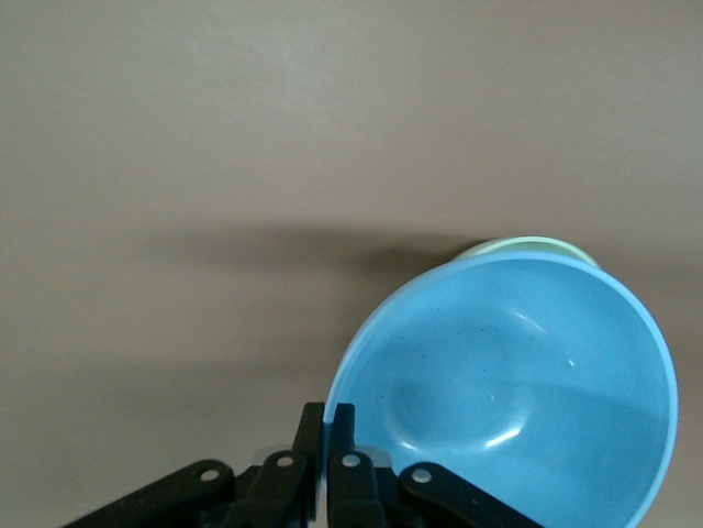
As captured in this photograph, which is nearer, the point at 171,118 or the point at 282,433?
the point at 171,118

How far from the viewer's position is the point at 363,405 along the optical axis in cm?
17.2

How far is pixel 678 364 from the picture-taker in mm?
367

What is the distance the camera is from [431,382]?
179mm

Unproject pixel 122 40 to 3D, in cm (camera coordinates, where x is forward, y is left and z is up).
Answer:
(25.6, 14.1, 13.8)

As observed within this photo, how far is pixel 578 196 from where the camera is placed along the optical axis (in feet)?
1.032

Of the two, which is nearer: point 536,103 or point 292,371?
point 536,103

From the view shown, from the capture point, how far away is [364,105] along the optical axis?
28.1cm

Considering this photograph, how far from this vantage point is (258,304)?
0.310m

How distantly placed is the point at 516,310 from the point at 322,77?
195 mm

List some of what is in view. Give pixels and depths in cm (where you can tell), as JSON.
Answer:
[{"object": "blue bowl", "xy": [516, 386], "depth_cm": 17.9}, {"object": "green bowl", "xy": [528, 248]}]

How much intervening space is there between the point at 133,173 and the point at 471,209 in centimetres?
23.2

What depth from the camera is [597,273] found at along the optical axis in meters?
0.136

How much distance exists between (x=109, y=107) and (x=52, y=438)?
248 millimetres

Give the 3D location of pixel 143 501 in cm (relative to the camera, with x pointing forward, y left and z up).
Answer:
(9.9, 5.0, -5.4)

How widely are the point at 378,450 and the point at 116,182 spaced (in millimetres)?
235

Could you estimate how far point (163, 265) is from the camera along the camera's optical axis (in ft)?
0.967

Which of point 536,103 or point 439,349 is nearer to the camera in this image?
point 439,349
